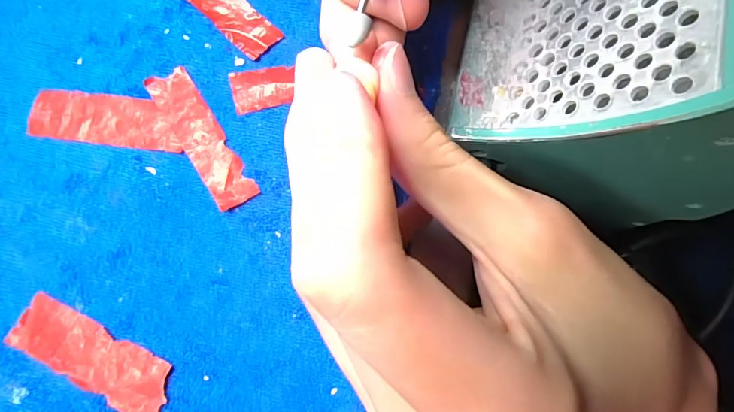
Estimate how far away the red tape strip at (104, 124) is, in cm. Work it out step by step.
Opposite edges: (29, 116), (175, 134)
True size ≈ 5.5 cm
Size in pixels = √((175 - 29)² + (134 - 116)²) = 147 px
Focal length ≈ 430 px
Depth = focal length · true size / size in pixels = 430 · 5.5 / 147 = 16.1 cm
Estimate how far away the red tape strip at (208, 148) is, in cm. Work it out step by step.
Opposite edges: (157, 77), (238, 206)
True size ≈ 5.7 cm
Size in pixels = √((238 - 157)² + (206 - 77)²) = 152 px
Depth = focal length · true size / size in pixels = 430 · 5.7 / 152 = 16.1 cm
